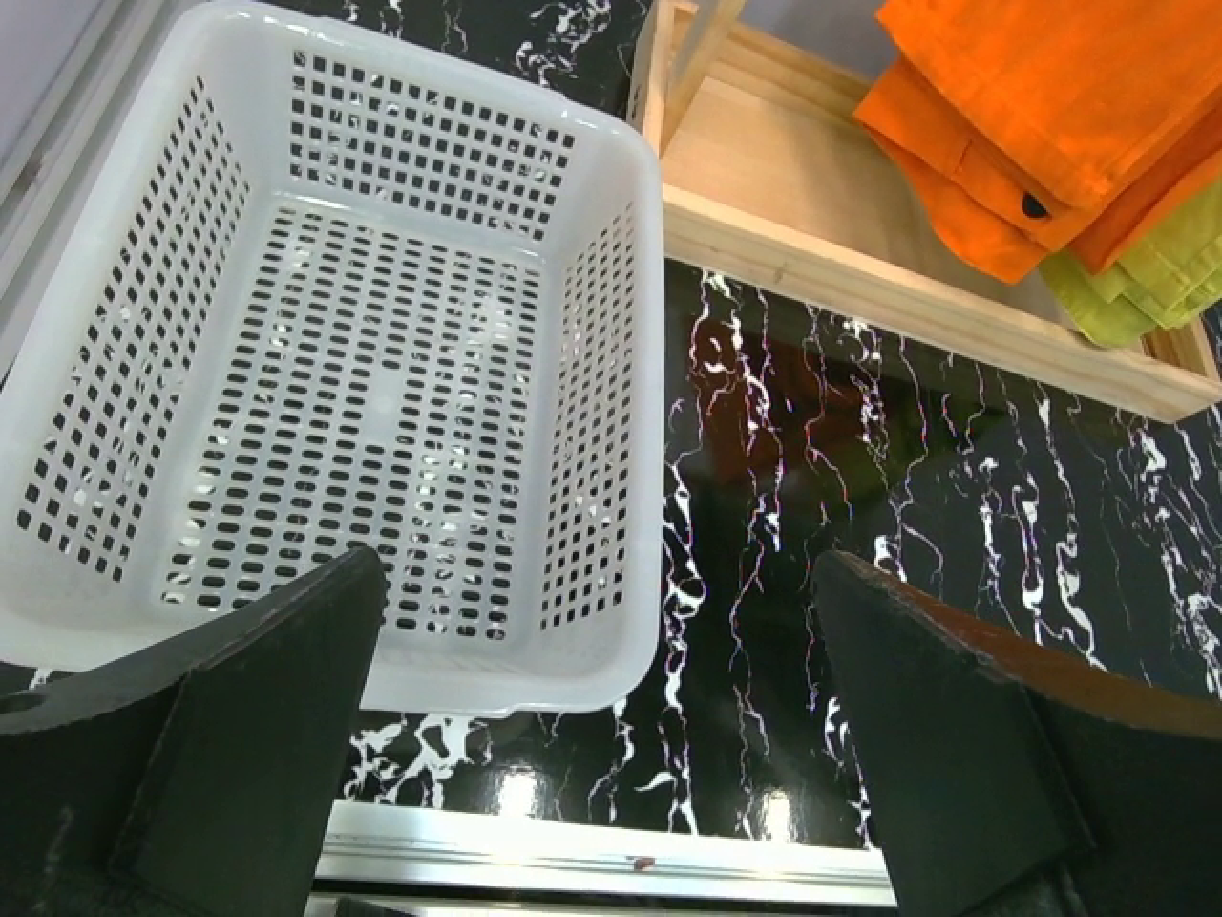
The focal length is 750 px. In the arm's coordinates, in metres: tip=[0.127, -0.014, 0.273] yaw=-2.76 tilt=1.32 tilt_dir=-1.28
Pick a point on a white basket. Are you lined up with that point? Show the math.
White basket: at (350, 310)
Going straight down, the gripper lands at: (466, 683)
Gap right in the image ≈ -0.075 m
Gap up in the image ≈ 0.228 m
Image right, in the arm's axes = (cos(yaw), sin(yaw)) = (cos(-2.76), sin(-2.76)) = (-0.928, -0.372)
Image up, in the arm's axes = (-sin(yaw), cos(yaw)) = (0.372, -0.928)
Move = gap right × image right + gap up × image up = -0.075 × (-0.928, -0.372) + 0.228 × (0.372, -0.928) = (0.154, -0.184) m
New position = tip + move = (0.127, -0.014) + (0.154, -0.184) = (0.281, -0.198) m
Length of the move = √(0.154² + (-0.184)²) = 0.240 m
Lined up (within 0.02 m)? 0.240 ≥ 0.02, so no
